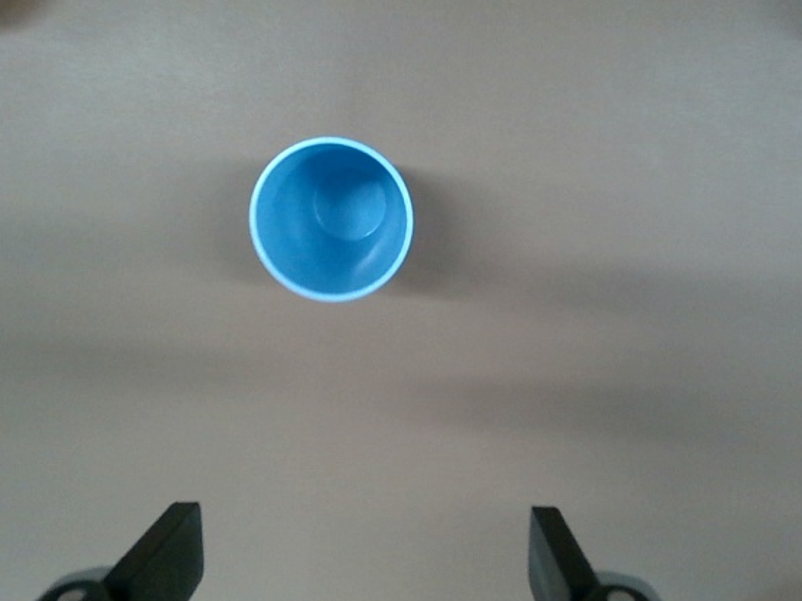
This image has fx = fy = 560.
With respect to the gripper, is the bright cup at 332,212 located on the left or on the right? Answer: Left.
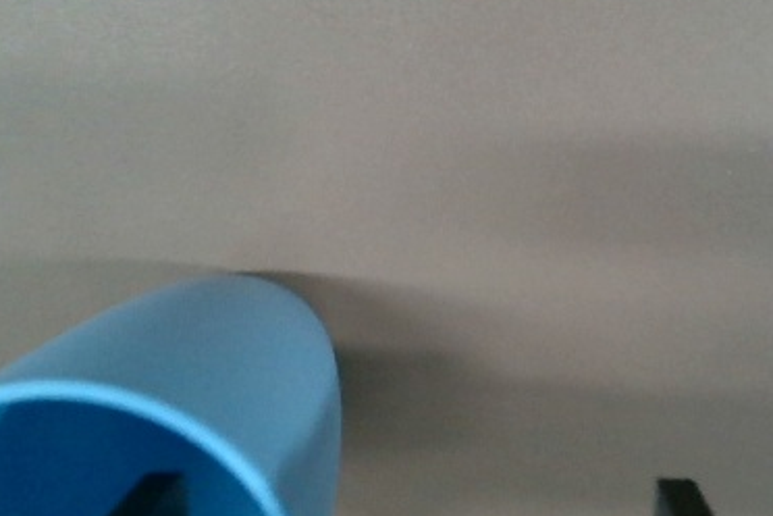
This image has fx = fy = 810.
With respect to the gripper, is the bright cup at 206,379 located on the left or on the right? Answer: Left.
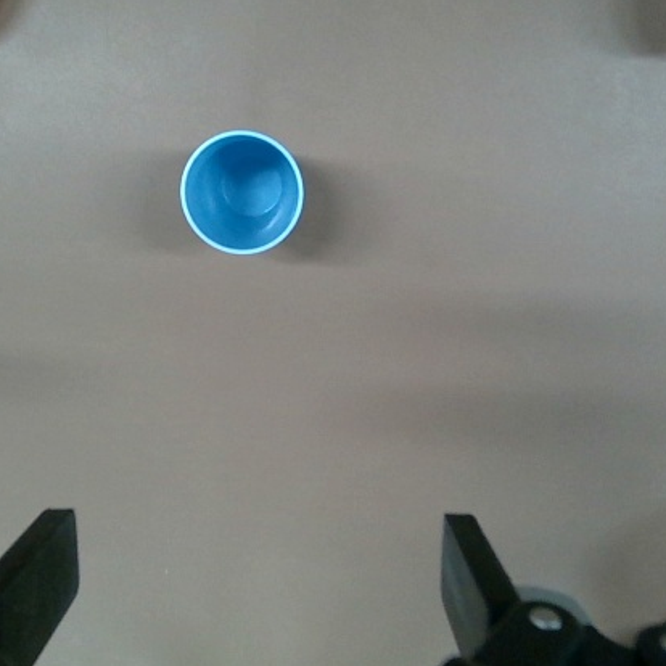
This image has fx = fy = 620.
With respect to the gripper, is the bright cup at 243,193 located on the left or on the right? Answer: Left.
